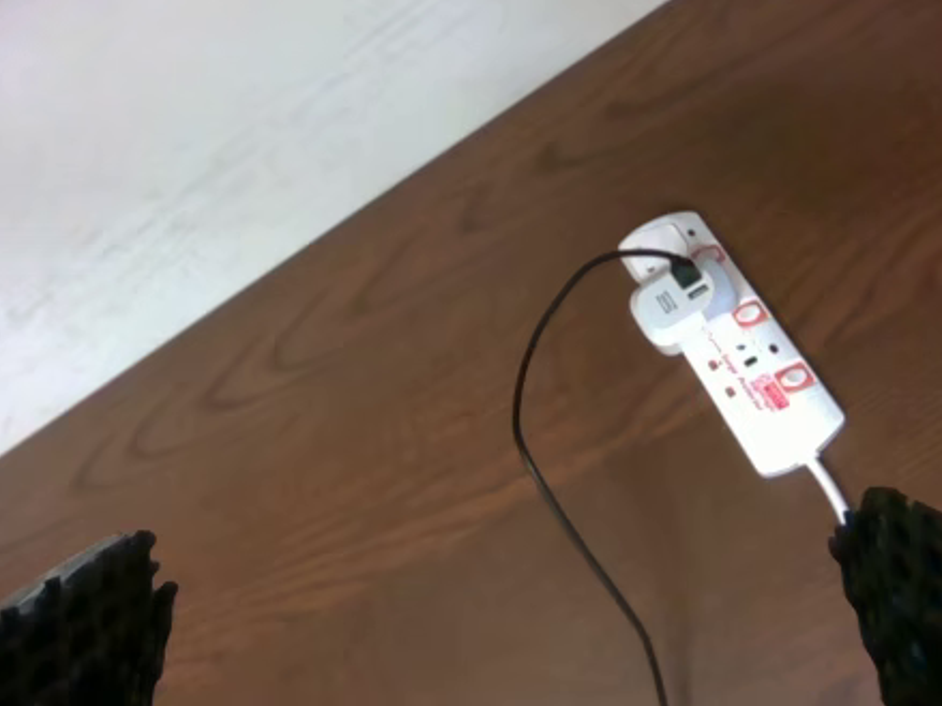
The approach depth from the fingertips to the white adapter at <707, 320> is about 37.0 cm.
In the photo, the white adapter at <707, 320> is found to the right of the gripper.
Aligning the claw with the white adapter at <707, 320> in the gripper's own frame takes 15.9 cm to the right and 13.2 cm down.
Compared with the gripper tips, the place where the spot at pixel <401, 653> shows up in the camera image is lower.
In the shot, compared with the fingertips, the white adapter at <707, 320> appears higher.
